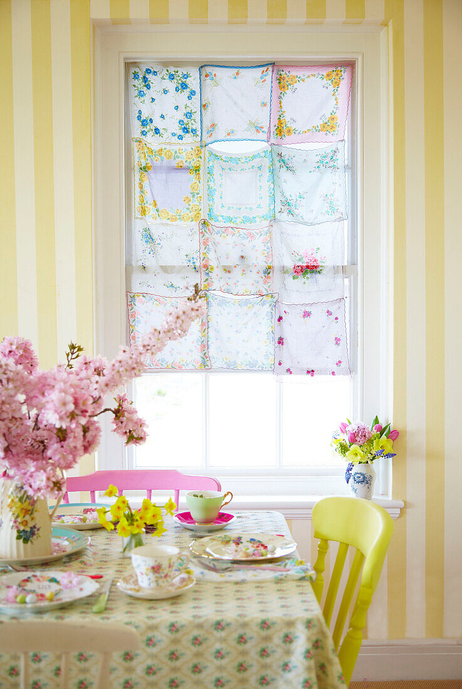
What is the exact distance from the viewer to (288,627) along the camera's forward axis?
3.43 ft

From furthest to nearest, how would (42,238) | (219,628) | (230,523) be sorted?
1. (42,238)
2. (230,523)
3. (219,628)

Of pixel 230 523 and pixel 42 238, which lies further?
pixel 42 238

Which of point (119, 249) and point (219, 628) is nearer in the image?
point (219, 628)

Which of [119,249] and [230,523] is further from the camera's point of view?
[119,249]

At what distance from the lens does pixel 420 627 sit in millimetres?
2389

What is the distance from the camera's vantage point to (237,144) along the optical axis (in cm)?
252

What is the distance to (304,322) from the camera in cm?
249

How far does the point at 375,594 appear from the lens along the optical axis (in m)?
2.37

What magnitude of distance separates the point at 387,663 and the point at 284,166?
2134 mm

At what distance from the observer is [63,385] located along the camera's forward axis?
44.0 inches

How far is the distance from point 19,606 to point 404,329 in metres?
1.83

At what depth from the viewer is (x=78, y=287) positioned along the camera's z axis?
7.86ft

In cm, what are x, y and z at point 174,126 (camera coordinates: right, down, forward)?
(-25, -95, 249)

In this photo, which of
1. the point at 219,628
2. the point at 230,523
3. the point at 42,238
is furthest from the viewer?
the point at 42,238

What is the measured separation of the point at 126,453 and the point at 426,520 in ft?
4.30

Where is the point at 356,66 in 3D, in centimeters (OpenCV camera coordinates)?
(55, -122, 251)

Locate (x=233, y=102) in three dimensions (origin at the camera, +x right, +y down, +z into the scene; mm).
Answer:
(11, -1049, 2484)

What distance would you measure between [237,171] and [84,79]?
0.74 meters

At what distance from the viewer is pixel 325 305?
249cm

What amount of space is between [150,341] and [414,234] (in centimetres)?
156

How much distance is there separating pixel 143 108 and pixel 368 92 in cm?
99

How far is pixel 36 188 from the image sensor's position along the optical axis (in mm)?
2400
